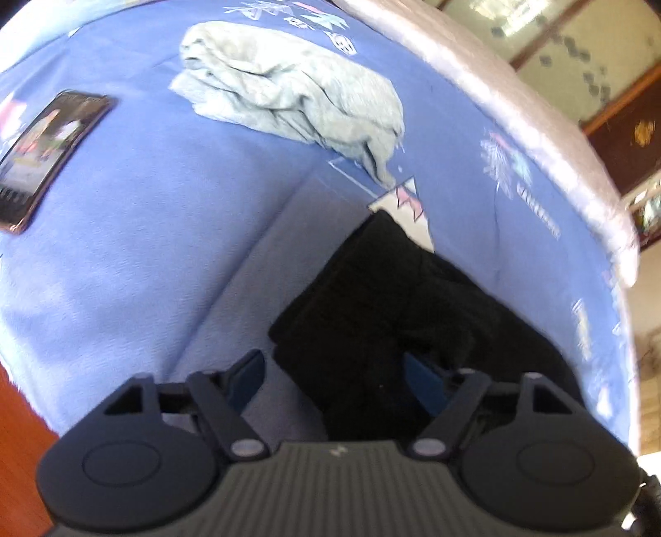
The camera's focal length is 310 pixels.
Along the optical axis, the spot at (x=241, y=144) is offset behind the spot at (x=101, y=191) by 7 cm.
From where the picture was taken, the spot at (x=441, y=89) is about 54 cm away.
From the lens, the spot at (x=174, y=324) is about 15 cm away.
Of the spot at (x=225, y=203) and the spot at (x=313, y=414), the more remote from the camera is the spot at (x=225, y=203).
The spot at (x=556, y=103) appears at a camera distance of 135 cm.
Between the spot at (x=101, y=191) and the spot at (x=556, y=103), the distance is 228 cm.
